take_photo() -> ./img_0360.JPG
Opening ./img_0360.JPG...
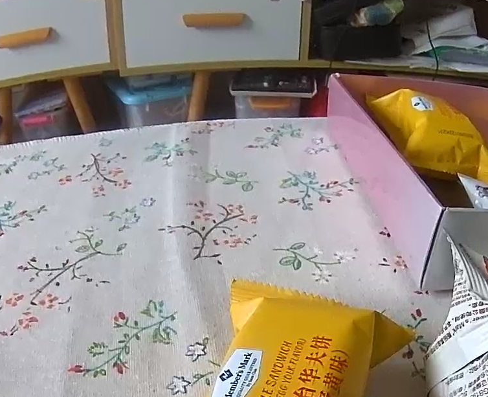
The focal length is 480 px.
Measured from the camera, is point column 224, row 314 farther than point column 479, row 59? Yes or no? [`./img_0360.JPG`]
no

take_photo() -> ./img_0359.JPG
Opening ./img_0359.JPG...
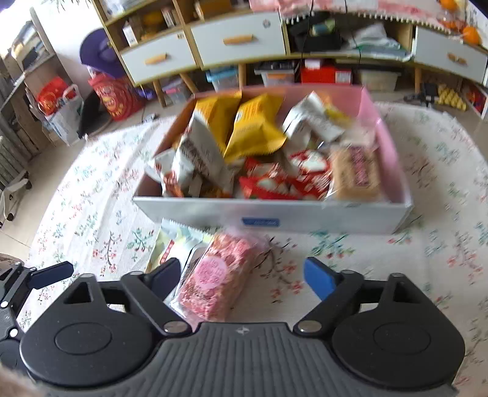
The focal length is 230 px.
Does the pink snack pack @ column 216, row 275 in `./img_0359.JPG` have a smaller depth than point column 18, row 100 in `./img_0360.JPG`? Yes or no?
yes

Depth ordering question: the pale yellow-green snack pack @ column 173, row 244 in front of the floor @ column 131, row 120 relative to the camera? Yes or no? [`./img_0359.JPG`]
yes

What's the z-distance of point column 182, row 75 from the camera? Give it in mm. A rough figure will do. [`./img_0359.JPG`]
926 mm

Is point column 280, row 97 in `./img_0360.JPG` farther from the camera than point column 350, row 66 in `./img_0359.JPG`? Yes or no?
yes

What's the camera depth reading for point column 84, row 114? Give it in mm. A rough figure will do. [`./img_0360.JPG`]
1055 mm

